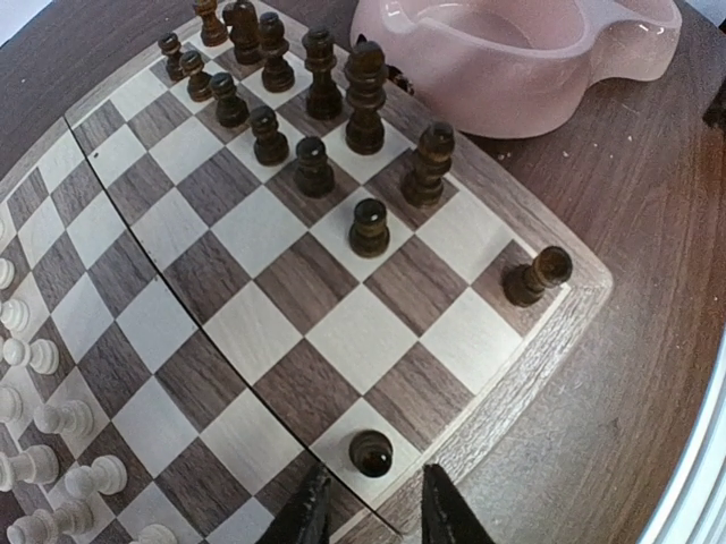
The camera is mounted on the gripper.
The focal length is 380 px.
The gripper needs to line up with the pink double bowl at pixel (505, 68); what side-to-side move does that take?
Right 2.4 inches.
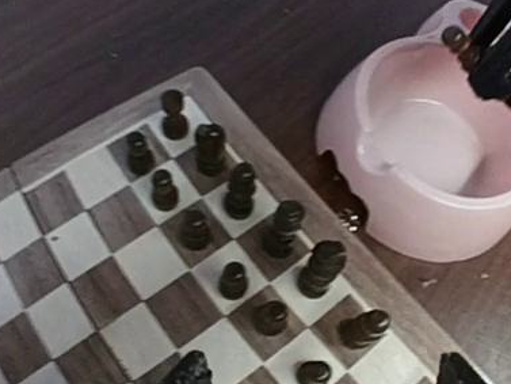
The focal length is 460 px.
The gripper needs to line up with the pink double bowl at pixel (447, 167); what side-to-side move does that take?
Right 3.5 inches.
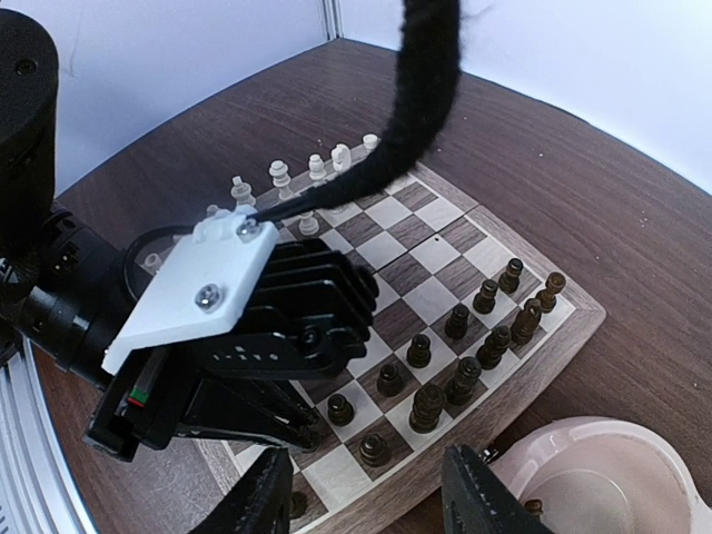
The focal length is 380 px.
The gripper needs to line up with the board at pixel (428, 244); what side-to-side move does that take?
Right 2.0 inches.
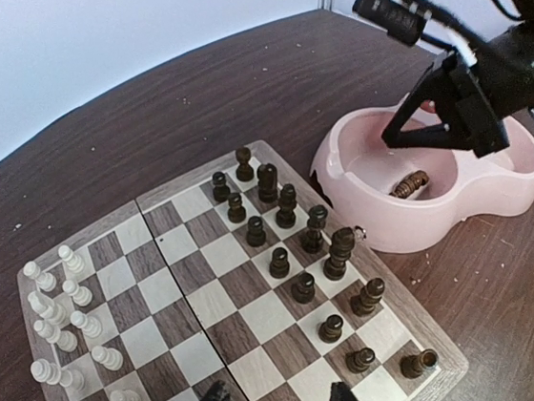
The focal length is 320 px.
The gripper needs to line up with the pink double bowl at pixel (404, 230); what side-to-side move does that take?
Right 4.1 inches.
